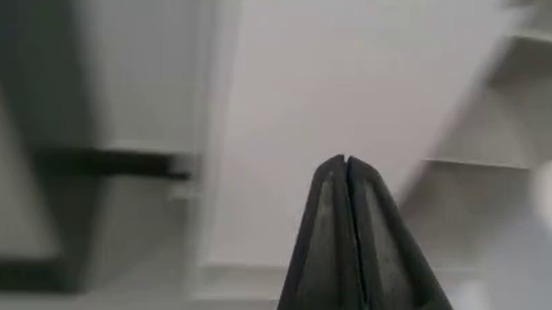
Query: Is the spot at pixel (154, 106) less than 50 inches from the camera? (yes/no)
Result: yes
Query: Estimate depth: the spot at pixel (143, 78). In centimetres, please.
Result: About 69.6 centimetres.
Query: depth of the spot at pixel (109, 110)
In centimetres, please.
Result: 73.0 centimetres, roughly.
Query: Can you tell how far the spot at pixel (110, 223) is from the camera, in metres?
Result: That's 0.867 metres.
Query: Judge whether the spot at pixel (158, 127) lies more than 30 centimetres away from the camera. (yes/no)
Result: yes
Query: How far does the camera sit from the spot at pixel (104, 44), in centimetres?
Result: It's about 65.1 centimetres away.
